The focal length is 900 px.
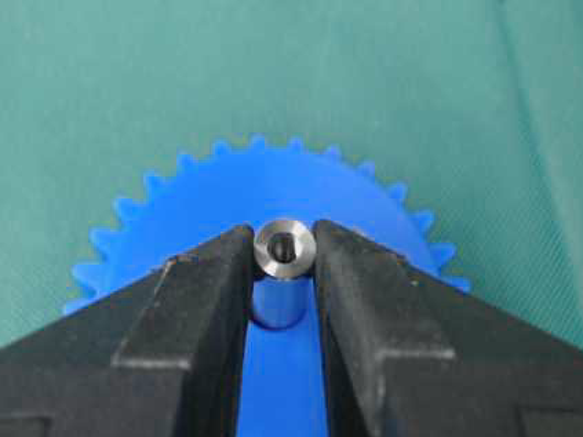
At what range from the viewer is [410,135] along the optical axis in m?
0.226

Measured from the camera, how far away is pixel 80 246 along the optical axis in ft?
0.690

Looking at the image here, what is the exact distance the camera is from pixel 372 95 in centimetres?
23.0

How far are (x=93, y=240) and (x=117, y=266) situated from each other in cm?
1.2

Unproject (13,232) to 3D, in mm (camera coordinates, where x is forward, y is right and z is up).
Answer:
(211, -66, -3)

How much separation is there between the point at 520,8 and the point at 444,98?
0.117ft

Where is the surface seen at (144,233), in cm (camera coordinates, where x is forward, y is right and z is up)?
(18.5, -3.1, -0.3)

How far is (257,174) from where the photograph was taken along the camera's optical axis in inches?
7.54

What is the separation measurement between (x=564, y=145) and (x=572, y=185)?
0.011m

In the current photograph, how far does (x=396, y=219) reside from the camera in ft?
0.620

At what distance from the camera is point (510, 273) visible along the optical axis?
216mm

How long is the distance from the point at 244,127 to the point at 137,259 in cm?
5.5

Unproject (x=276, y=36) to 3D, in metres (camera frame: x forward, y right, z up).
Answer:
(0.234, -0.004, 0.048)

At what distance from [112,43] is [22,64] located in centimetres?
2.3

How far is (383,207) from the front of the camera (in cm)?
19.0

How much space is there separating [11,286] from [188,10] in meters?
0.085

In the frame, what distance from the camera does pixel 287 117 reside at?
8.88 inches

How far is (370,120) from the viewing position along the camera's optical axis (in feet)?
0.745
